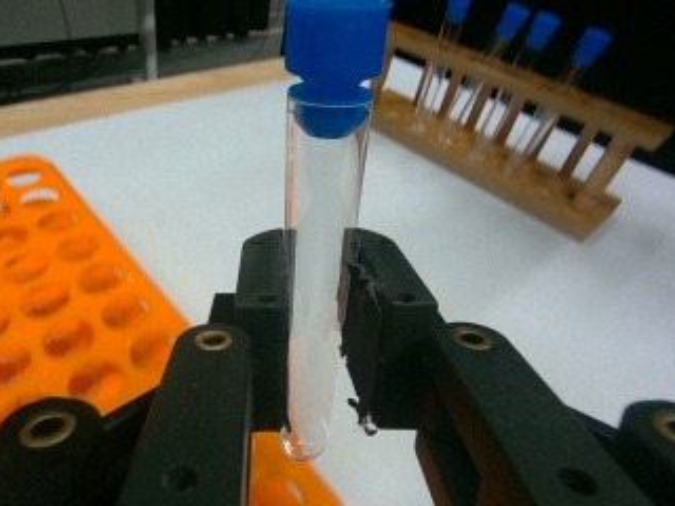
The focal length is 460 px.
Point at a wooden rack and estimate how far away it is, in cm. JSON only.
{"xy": [568, 201], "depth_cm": 35.3}
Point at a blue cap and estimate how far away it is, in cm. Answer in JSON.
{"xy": [595, 36], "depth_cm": 29.9}
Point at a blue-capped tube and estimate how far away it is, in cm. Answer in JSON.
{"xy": [336, 39], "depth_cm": 5.6}
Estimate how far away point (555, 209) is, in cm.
34.0
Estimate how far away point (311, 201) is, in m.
0.069
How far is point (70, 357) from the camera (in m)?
0.161
